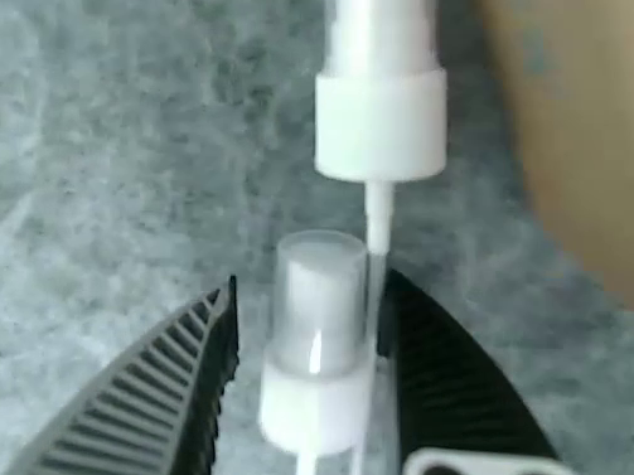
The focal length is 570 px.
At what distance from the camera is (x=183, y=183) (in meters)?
0.127

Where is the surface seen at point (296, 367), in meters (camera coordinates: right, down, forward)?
(-0.004, 0.027, 0.118)

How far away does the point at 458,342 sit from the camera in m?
0.107

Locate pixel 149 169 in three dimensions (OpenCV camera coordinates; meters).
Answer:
(-0.037, -0.015, 0.126)

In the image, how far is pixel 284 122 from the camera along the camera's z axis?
122mm

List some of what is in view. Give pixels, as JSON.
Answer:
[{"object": "box wall", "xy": [603, 119]}]

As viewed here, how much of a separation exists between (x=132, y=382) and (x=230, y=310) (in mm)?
28

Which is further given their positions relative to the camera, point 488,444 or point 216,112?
point 216,112

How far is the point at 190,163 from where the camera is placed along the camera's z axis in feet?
0.411

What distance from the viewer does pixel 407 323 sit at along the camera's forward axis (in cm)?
11.2

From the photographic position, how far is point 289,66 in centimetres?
11.8

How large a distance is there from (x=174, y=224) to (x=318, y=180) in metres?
0.035

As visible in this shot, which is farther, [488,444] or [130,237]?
[130,237]

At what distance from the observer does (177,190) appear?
0.419 ft

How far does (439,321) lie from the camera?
112mm

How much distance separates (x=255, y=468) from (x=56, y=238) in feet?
0.266

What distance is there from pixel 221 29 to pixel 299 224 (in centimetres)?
4.5

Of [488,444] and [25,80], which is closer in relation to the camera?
[488,444]
